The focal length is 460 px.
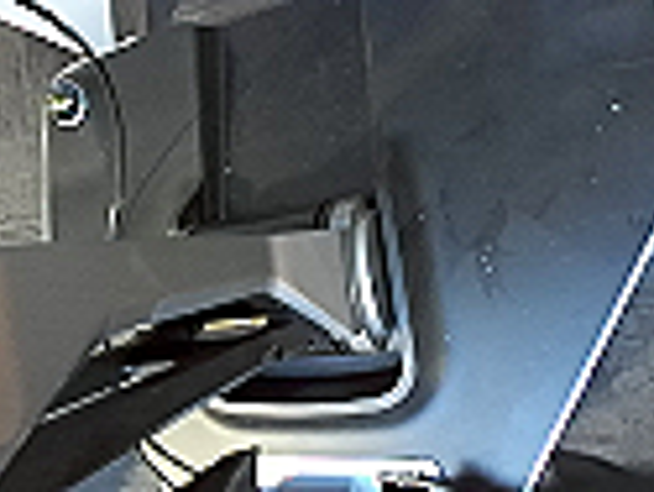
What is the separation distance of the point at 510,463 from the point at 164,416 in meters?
0.301

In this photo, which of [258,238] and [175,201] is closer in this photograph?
[258,238]

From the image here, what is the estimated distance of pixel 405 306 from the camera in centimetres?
37.1

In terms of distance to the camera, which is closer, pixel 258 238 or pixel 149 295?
pixel 149 295

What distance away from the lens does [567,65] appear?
0.367m

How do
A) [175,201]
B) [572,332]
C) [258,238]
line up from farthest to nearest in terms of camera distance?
[175,201]
[572,332]
[258,238]

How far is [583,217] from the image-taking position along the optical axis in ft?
1.166

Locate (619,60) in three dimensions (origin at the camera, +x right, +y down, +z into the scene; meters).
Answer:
(0.228, -0.145, 0.354)

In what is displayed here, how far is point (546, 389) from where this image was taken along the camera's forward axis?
35.5cm

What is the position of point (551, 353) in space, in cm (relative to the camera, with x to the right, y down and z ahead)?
(17.6, 8.4, 35.6)

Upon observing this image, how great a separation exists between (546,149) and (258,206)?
10.86 inches

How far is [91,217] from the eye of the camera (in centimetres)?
53.4

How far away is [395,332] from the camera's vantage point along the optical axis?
1.226 ft

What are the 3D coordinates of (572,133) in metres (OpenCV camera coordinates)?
(0.196, -0.089, 0.363)

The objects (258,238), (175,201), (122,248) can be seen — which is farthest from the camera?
(175,201)

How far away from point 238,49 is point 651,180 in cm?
43.5

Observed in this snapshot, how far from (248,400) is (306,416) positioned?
6.0cm

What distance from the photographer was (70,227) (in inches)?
21.45

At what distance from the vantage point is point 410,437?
0.389 metres

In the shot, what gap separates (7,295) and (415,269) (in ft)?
1.054

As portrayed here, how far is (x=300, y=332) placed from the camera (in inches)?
11.18

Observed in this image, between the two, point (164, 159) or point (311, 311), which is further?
point (164, 159)

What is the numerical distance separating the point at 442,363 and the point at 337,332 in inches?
4.99
